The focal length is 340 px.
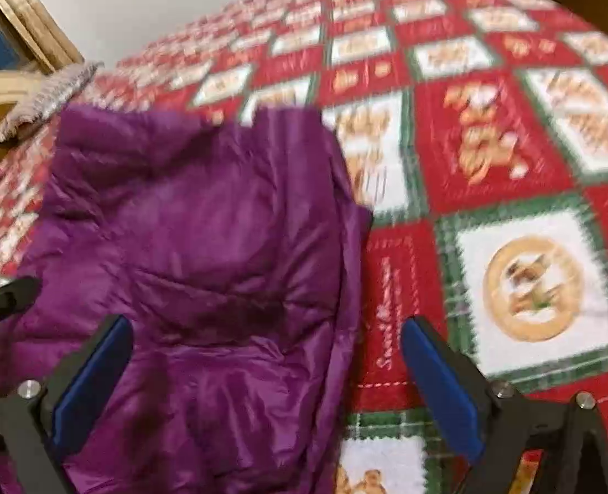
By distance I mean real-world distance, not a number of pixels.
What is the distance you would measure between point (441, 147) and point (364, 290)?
0.113 meters

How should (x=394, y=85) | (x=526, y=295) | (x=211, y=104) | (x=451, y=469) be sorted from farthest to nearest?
1. (x=211, y=104)
2. (x=394, y=85)
3. (x=526, y=295)
4. (x=451, y=469)

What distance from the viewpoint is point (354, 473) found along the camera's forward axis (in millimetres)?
114

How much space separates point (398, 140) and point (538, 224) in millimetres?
115

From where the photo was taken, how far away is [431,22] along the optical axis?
0.341m

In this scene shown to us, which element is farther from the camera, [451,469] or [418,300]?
[418,300]

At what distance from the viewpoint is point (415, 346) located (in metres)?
0.108

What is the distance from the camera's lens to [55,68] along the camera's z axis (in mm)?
1323

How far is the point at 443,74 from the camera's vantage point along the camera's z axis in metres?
0.259

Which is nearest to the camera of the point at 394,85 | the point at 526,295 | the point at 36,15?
the point at 526,295

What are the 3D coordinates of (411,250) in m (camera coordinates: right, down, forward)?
(0.056, 0.002, 0.171)

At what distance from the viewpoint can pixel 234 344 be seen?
156 mm

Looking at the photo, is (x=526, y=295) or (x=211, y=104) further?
(x=211, y=104)

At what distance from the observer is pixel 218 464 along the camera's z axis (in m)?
0.116

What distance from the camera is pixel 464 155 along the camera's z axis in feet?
0.643

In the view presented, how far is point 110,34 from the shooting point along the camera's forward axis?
58.75 inches

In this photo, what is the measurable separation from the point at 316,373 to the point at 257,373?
0.029 metres

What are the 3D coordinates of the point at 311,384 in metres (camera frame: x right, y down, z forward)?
(0.004, 0.055, 0.128)

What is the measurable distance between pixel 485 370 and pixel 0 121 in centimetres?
195.7

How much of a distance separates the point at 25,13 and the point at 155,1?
781 millimetres

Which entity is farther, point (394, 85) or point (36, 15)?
point (36, 15)

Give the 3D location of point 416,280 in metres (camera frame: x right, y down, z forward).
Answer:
(0.055, 0.017, 0.160)

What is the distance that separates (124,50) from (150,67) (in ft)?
4.087
